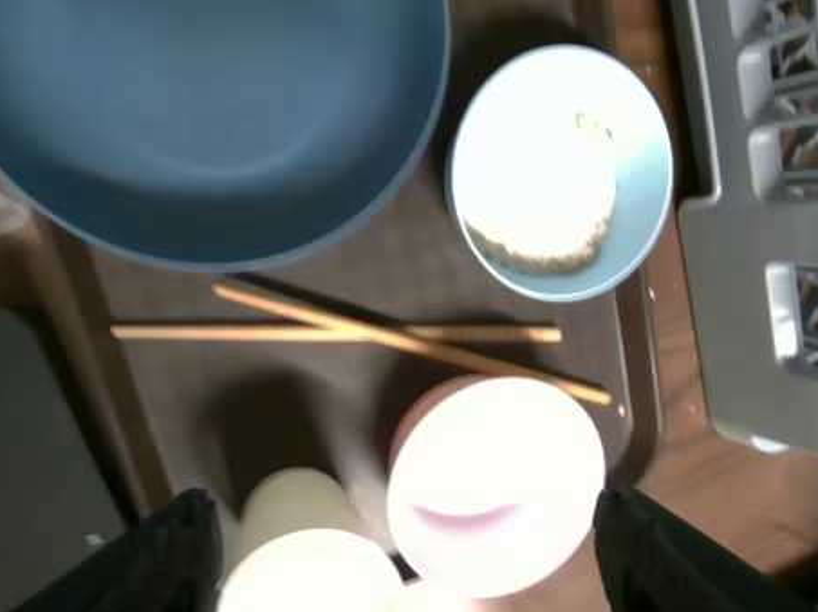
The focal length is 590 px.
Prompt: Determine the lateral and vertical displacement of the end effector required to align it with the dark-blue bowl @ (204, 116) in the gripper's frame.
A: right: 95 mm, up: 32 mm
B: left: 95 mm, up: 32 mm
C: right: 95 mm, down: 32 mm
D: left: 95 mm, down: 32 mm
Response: B

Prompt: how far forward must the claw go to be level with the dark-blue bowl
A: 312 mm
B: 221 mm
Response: B

